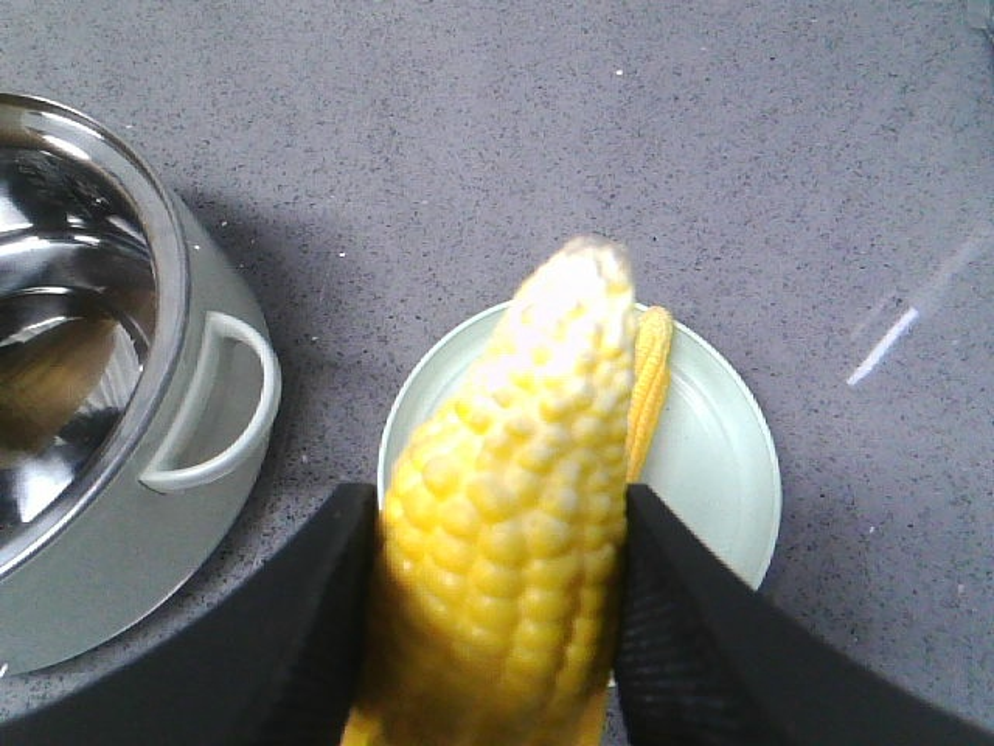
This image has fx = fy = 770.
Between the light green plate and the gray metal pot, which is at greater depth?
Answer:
the light green plate
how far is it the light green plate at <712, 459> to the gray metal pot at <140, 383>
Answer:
260 millimetres
